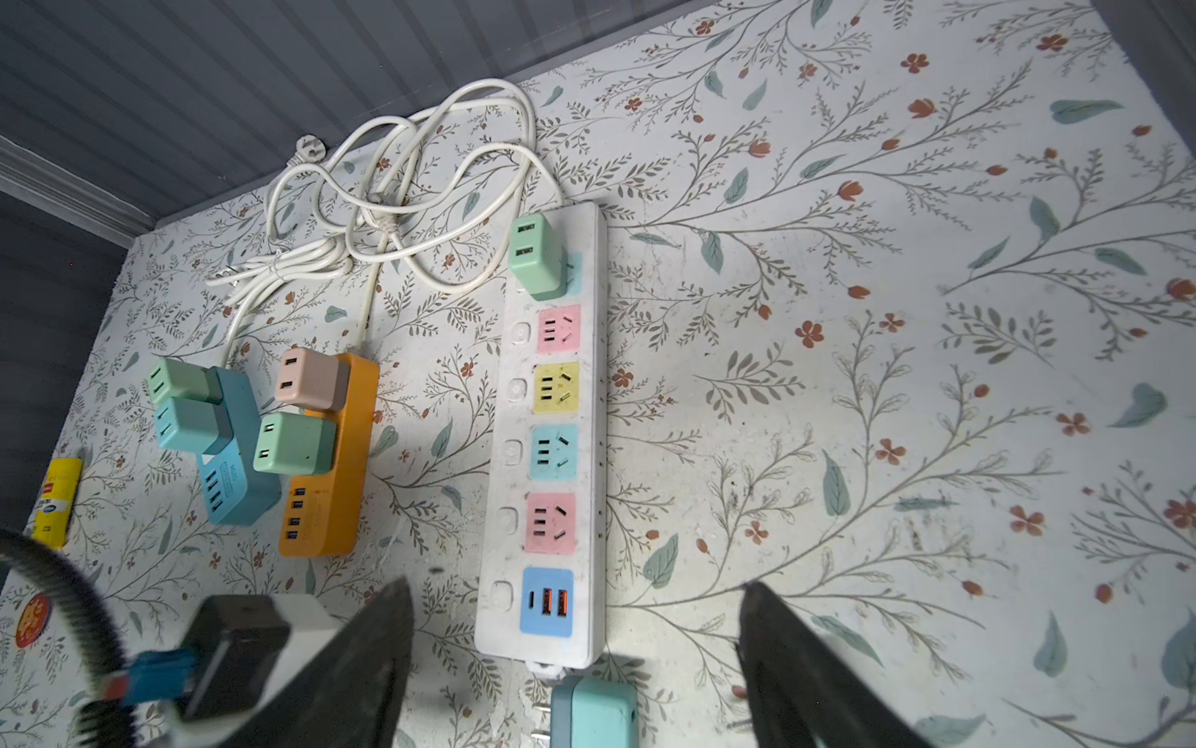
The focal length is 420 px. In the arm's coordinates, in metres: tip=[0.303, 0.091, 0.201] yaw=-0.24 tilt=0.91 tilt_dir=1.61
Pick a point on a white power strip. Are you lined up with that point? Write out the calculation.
White power strip: pixel (542, 588)
Where the gripper would land, going straight down: (676, 567)
Gap right in the picture ≈ -0.078 m
Gap up in the picture ≈ -0.009 m
Picture right, in the arm's axes = (cos(yaw), sin(yaw)) = (cos(-0.24), sin(-0.24)) = (0.971, -0.238)
Picture up, in the arm's axes = (-sin(yaw), cos(yaw)) = (0.238, 0.971)
Move = gap right × picture right + gap up × picture up = -0.078 × (0.971, -0.238) + (-0.009) × (0.238, 0.971) = (-0.078, 0.010) m
New position = tip + move = (0.303, 0.091) + (-0.078, 0.010) = (0.225, 0.101) m
Length of the move = √((-0.078)² + 0.010²) = 0.079 m
Lined up (within 0.02 m)? 0.079 ≥ 0.02, so no
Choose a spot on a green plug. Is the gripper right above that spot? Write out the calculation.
Green plug: pixel (296, 440)
Where the gripper would land, going straight down: (676, 567)
Gap right in the picture ≈ -0.266 m
Gap up in the picture ≈ 0.084 m
Picture right, in the arm's axes = (cos(yaw), sin(yaw)) = (cos(-0.24), sin(-0.24)) = (0.971, -0.238)
Picture up, in the arm's axes = (-sin(yaw), cos(yaw)) = (0.238, 0.971)
Move = gap right × picture right + gap up × picture up = -0.266 × (0.971, -0.238) + 0.084 × (0.238, 0.971) = (-0.238, 0.145) m
New position = tip + move = (0.303, 0.091) + (-0.238, 0.145) = (0.065, 0.236) m
Length of the move = √((-0.238)² + 0.145²) = 0.279 m
Lined up (within 0.02 m)? 0.279 ≥ 0.02, so no
